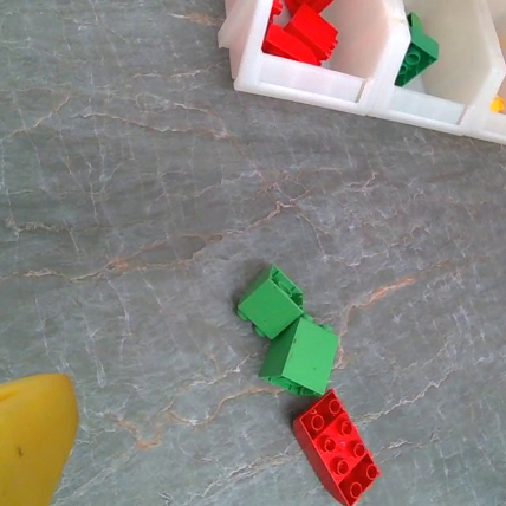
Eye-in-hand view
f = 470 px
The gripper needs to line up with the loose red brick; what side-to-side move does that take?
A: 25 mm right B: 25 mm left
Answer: A
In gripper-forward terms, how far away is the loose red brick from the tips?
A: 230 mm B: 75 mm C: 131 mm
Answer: C
